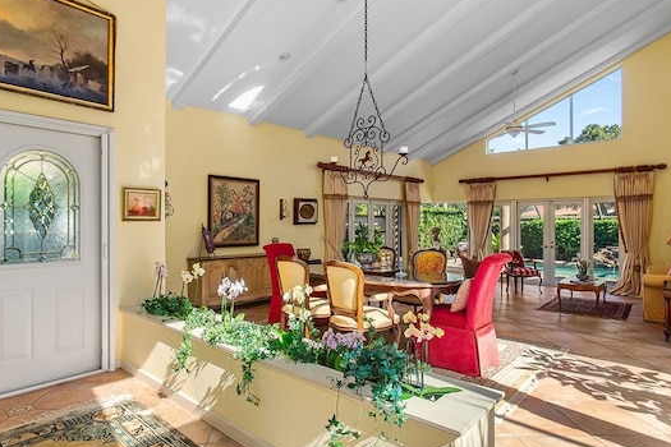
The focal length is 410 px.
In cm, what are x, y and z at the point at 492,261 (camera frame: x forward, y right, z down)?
(330, 125, 30)

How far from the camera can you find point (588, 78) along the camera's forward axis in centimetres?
837

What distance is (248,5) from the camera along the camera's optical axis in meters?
4.23

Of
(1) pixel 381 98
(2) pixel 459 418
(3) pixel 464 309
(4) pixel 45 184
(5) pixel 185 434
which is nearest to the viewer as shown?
(2) pixel 459 418

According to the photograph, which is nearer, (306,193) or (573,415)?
(573,415)

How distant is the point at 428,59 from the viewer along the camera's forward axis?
6205 mm

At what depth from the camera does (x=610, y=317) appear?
579cm

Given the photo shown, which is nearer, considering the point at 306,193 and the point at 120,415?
the point at 120,415

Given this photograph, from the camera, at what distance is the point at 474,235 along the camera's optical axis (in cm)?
963

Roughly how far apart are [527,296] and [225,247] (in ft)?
17.7

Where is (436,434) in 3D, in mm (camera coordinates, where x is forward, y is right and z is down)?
(1541, 380, 803)

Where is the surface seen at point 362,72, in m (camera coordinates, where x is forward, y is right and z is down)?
(6.07, 0.38, -2.23)

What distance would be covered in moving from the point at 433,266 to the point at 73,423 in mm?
3482

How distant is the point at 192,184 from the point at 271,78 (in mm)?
1899

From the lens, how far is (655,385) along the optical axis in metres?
3.34

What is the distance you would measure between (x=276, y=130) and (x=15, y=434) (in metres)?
5.68

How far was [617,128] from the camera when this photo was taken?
8094 millimetres

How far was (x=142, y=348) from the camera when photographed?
314 cm

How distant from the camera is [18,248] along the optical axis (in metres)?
2.89

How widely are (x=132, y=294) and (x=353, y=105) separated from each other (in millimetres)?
4906

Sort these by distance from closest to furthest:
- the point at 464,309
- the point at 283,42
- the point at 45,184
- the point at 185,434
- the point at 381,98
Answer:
the point at 185,434
the point at 45,184
the point at 464,309
the point at 283,42
the point at 381,98

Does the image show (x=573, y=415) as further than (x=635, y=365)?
No

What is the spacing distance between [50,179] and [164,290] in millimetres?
1379
